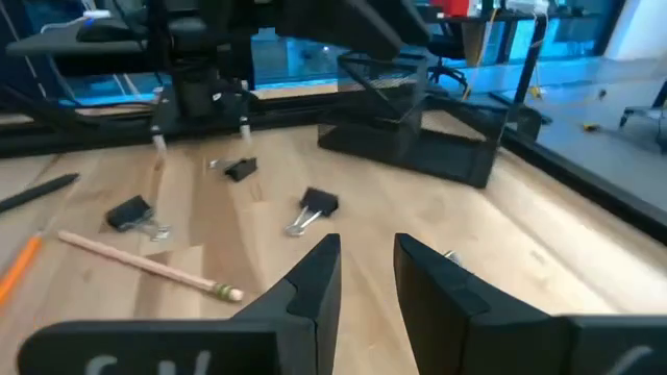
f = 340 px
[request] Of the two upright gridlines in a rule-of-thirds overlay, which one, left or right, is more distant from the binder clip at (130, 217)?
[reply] right
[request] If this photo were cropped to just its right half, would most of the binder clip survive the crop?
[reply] no
